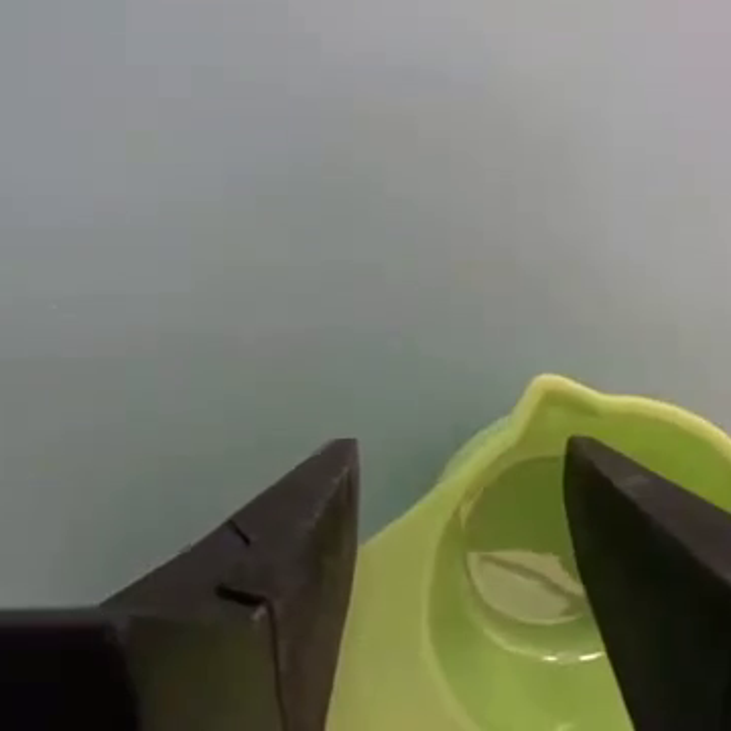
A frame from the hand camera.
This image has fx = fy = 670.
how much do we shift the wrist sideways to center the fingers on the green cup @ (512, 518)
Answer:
right by 0.9 cm
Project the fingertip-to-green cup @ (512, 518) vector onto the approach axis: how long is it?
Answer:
2.1 cm
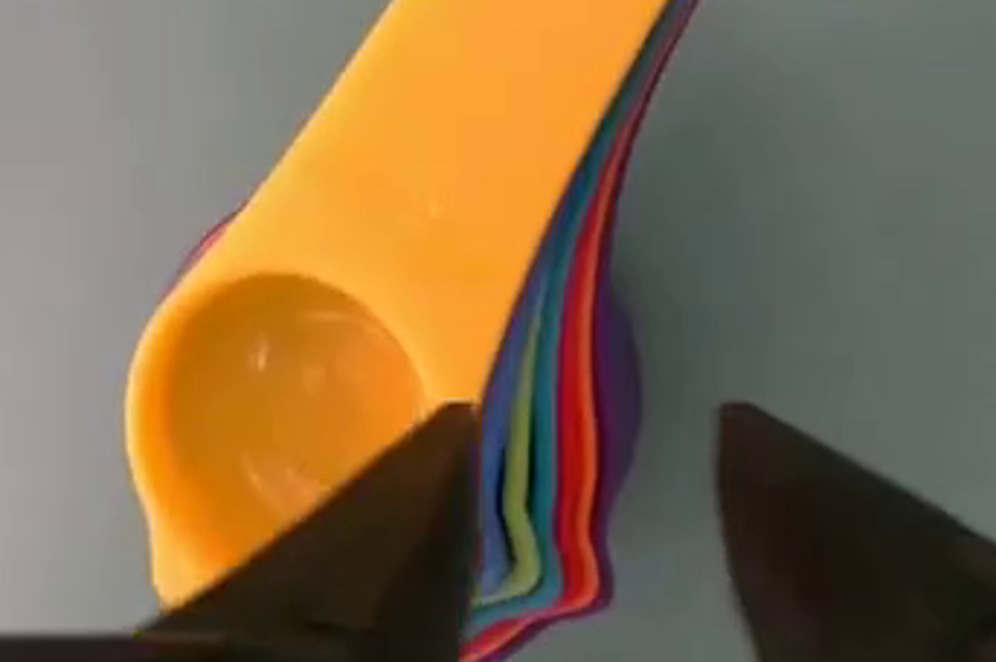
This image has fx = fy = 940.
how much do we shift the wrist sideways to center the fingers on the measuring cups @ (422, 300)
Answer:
left by 2.1 cm
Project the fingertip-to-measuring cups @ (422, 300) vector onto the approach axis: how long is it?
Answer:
1.1 cm
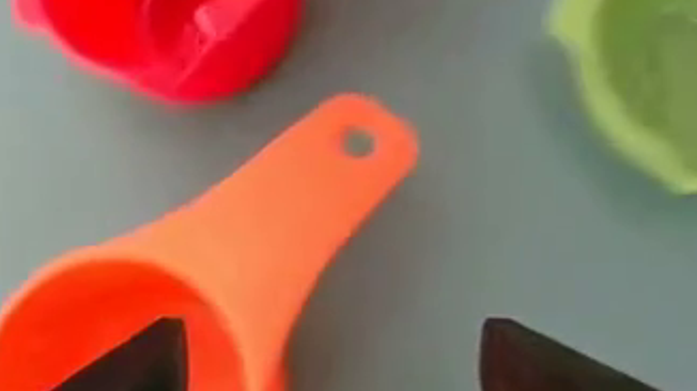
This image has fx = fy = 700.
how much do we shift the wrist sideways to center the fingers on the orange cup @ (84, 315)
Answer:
left by 5.7 cm
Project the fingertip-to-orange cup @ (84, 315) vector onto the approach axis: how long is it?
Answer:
5.6 cm
